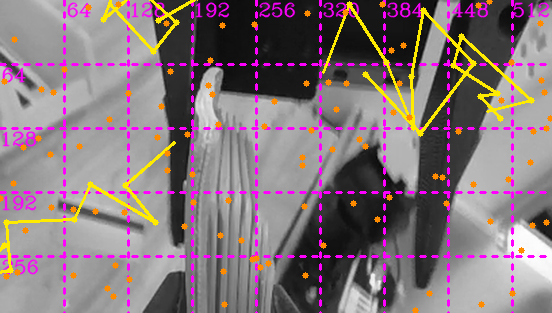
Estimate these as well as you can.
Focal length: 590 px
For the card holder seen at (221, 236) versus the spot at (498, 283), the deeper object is the spot at (498, 283).
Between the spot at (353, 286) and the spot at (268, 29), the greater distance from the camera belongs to the spot at (353, 286).
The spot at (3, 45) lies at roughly 61.8 cm from the camera.
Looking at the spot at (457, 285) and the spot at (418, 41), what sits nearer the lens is the spot at (418, 41).
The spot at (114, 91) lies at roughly 67.7 cm from the camera.
